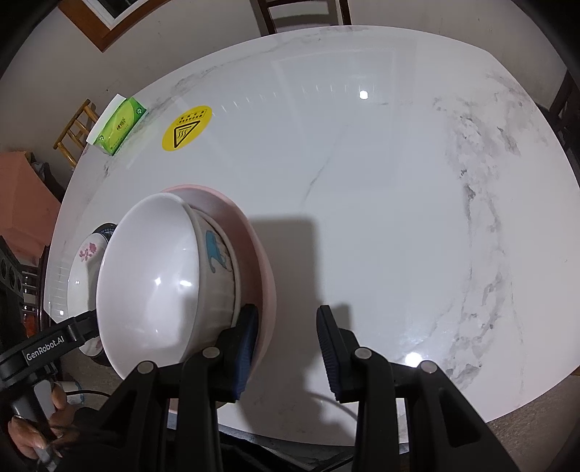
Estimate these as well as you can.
Which one is more distant from the lens: the spot at pixel (410, 361) or the spot at pixel (444, 113)? Answer: The more distant is the spot at pixel (444, 113).
Which one is more distant from the lens: the white marble table at (399, 218) or the spot at pixel (115, 279)? Answer: The more distant is the white marble table at (399, 218).
Which one is more distant from the lens: the spot at pixel (421, 243) or the spot at pixel (152, 352)? Answer: The more distant is the spot at pixel (421, 243).
Which one is more distant from the lens: the spot at pixel (298, 106) or the spot at pixel (307, 211)? Answer: The more distant is the spot at pixel (298, 106).
